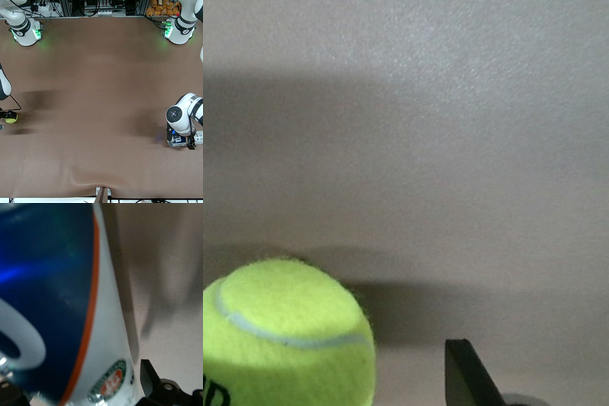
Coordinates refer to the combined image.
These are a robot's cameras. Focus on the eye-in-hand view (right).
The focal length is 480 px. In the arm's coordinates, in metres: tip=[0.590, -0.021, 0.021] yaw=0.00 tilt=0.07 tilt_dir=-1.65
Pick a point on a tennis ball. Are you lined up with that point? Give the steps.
Tennis ball: at (276, 362)
Going straight down, the gripper lands at: (306, 352)
Error right in the picture ≈ -0.006 m
Error up in the picture ≈ 0.015 m (measured in the arm's xy plane; from this camera angle, the point appears below the landing spot)
Picture right, in the arm's axes = (cos(yaw), sin(yaw)) = (cos(0.00), sin(0.00)) = (1.000, 0.000)
Picture up, in the arm's axes = (-sin(yaw), cos(yaw)) = (0.000, 1.000)
Move = error right × picture right + error up × picture up = -0.006 × (1.000, 0.000) + 0.015 × (0.000, 1.000) = (-0.006, 0.015) m
Target = tip + move = (0.590, -0.021) + (-0.006, 0.015) = (0.584, -0.006) m
Length of the move = √((-0.006)² + 0.015²) = 0.016 m
Lined up (within 0.02 m)? 0.016 < 0.02, so yes
